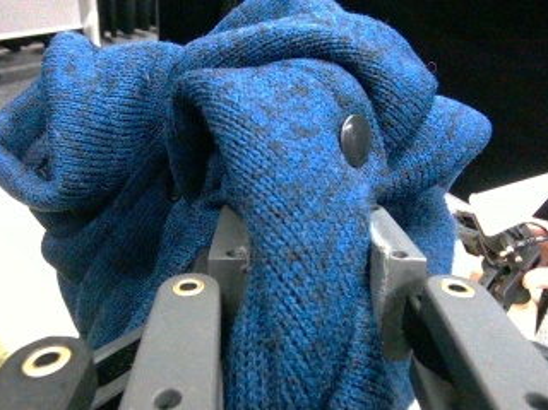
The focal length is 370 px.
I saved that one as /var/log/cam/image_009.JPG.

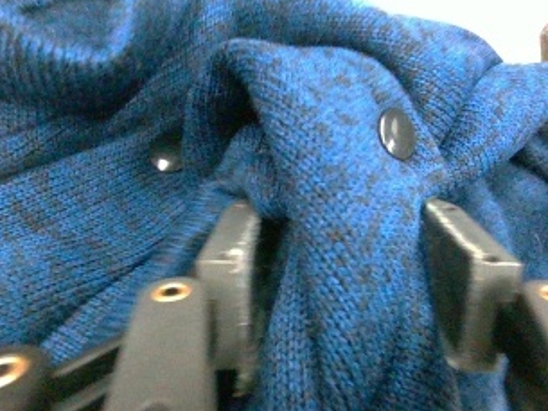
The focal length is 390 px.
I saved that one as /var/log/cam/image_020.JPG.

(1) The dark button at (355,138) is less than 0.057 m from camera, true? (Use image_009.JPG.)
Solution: No.
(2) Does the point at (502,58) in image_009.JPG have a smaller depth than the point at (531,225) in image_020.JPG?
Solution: No.
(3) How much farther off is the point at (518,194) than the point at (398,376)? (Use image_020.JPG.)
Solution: 0.046 m.
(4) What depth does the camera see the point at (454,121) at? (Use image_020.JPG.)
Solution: 0.101 m.
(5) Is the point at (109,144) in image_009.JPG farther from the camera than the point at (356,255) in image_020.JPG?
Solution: Yes.
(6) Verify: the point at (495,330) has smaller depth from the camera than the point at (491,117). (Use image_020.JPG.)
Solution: Yes.
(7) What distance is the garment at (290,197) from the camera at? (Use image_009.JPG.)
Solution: 0.074 m.
